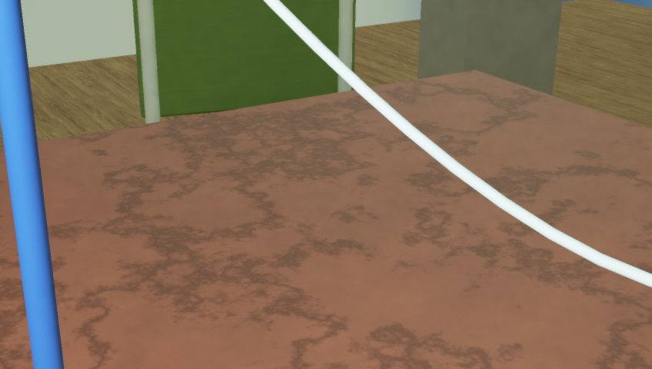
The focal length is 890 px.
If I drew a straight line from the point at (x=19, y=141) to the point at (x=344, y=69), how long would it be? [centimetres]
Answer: About 14.4 cm apart.
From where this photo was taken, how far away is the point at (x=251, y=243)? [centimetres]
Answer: It's about 69.4 cm away.
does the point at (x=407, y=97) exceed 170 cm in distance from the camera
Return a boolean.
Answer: false
